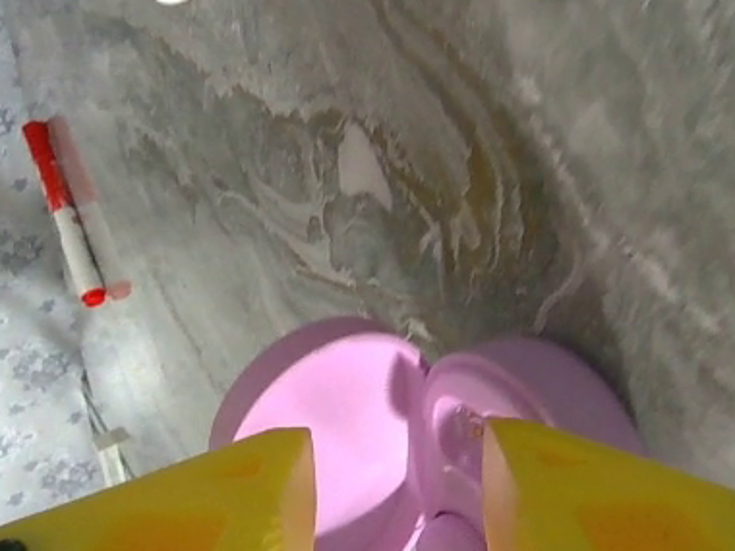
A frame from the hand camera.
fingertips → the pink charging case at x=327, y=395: 3.2 centimeters.
